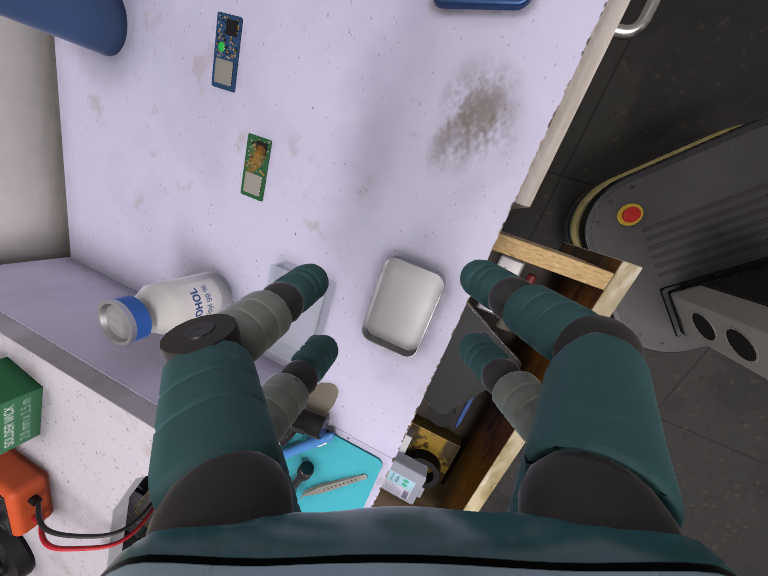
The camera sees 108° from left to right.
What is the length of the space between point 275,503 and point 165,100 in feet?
1.330

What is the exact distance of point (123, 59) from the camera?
0.298 m

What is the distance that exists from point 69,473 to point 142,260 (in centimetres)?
24.3

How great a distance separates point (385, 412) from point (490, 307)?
254 mm

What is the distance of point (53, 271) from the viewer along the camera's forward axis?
365mm

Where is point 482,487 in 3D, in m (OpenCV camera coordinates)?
(0.115, 0.234, 0.327)

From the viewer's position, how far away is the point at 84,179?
35.9cm

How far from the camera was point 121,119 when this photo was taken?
31.8 centimetres

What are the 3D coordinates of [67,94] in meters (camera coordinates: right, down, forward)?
(-0.377, -0.231, 0.332)

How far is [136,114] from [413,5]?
31.5 centimetres

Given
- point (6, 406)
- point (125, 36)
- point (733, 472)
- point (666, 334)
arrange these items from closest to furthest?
point (6, 406), point (125, 36), point (666, 334), point (733, 472)

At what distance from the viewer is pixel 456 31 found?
8.19 inches

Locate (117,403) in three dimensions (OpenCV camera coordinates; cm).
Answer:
(-22.6, 9.8, 23.7)

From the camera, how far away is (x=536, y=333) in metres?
0.079

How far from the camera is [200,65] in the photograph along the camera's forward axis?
10.79 inches

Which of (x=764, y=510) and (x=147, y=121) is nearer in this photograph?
(x=147, y=121)

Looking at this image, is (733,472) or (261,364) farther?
(733,472)

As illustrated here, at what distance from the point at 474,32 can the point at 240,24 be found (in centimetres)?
20.8

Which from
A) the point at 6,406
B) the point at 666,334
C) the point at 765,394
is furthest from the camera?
the point at 765,394

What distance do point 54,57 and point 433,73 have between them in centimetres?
46.4

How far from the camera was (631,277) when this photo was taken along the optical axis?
23.3 cm

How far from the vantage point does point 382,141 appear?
0.243 m

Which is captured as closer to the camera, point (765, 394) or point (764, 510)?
point (765, 394)
